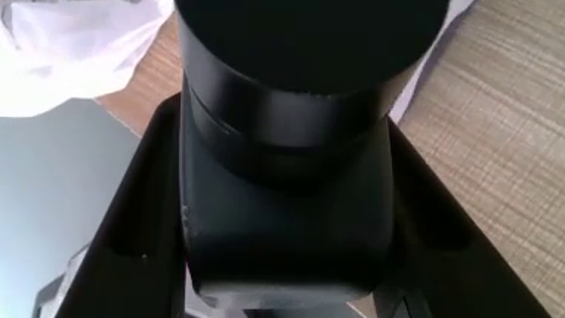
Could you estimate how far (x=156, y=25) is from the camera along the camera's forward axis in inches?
11.40

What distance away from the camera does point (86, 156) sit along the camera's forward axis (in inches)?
46.93

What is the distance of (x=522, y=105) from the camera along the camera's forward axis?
9.93 inches

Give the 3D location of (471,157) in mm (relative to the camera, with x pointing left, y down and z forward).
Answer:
(-95, -1, 259)

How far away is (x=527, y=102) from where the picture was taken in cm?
25.2

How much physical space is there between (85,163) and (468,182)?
111.3 centimetres

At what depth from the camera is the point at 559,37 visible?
24.7cm

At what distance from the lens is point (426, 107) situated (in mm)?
265

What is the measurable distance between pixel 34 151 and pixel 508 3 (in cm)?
126.9

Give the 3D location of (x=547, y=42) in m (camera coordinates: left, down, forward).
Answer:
(-0.128, -0.057, 0.248)

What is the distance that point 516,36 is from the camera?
0.828ft

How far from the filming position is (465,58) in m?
0.260

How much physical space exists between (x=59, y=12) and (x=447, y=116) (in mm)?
248

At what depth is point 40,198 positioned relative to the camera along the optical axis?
4.094 feet

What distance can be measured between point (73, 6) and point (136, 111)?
0.271 feet

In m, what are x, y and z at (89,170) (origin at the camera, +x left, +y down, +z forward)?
(0.495, 0.031, 1.192)

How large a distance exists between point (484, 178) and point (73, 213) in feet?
3.824
